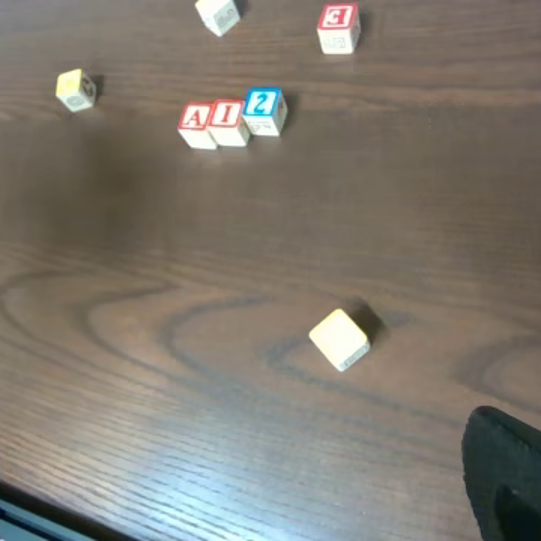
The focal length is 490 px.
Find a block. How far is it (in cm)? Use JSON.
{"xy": [338, 27], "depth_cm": 42.8}
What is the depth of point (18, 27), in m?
0.660
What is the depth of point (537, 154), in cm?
36.0
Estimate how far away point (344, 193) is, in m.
0.406
